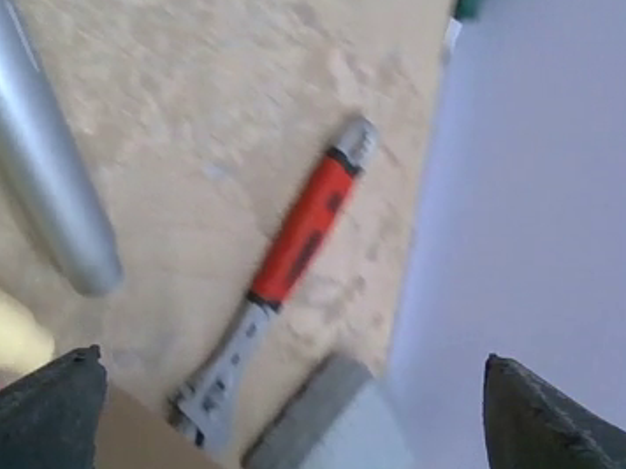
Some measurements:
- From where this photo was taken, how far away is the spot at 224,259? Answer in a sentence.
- The spot at 224,259 lies at roughly 447mm from the camera.
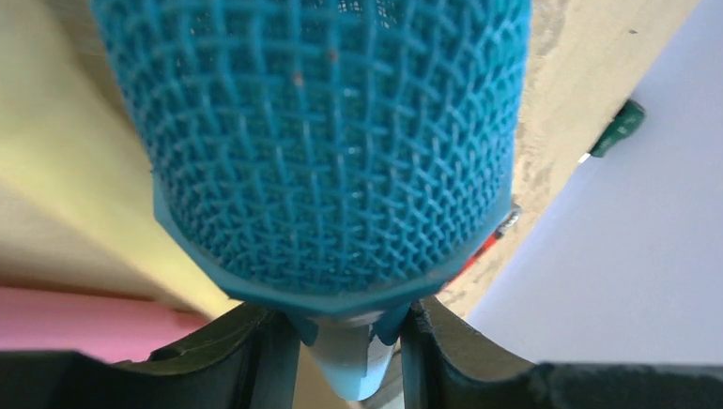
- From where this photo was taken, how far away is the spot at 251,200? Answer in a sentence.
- The spot at 251,200 lies at roughly 71mm from the camera.
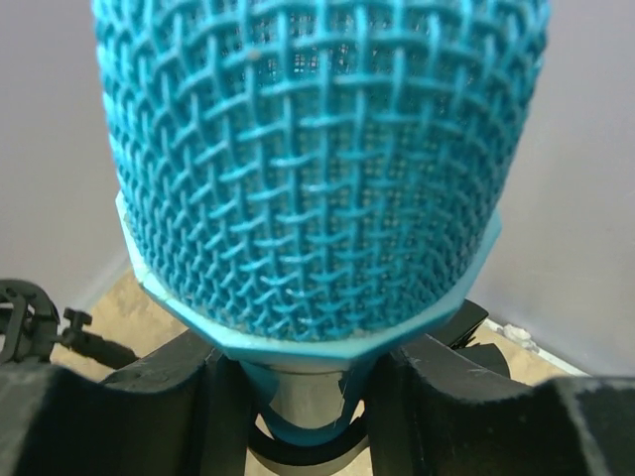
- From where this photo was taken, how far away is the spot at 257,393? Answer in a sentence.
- The spot at 257,393 lies at roughly 105mm from the camera.
